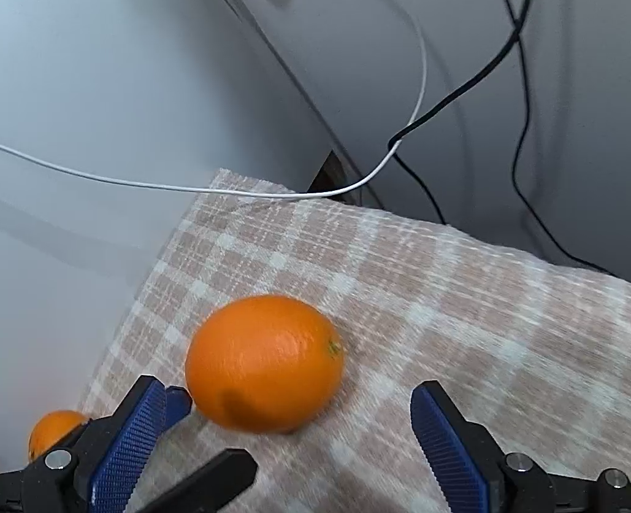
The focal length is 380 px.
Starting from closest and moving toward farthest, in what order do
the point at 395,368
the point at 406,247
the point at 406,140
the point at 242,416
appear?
the point at 242,416 < the point at 395,368 < the point at 406,247 < the point at 406,140

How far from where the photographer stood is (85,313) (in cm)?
26.2

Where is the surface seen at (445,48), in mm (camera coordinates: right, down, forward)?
(99, -155, 240)

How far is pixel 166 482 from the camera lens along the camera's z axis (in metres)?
0.194

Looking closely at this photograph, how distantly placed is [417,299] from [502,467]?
0.115 m

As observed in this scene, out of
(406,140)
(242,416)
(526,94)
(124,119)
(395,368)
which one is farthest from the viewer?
(406,140)

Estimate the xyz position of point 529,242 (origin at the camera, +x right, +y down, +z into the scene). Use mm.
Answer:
(254, -20, 398)

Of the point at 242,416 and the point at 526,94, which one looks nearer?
the point at 242,416

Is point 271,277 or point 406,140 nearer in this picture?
point 271,277

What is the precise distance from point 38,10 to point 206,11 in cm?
14.6

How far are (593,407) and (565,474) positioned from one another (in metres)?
0.030

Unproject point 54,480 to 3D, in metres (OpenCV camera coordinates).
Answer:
(-0.054, 0.046, 0.054)

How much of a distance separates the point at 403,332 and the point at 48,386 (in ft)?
0.919

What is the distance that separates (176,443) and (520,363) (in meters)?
0.201

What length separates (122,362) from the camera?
0.261 meters

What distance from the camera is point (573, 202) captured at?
0.297 meters

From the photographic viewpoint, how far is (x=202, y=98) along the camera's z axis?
11.73 inches

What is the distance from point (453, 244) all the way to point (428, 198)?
0.891 feet

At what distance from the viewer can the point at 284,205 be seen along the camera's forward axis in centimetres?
25.2

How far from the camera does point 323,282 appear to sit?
0.693 ft

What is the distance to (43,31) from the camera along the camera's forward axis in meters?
0.177

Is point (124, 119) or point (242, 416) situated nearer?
point (242, 416)

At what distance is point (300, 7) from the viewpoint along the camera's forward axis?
0.874ft
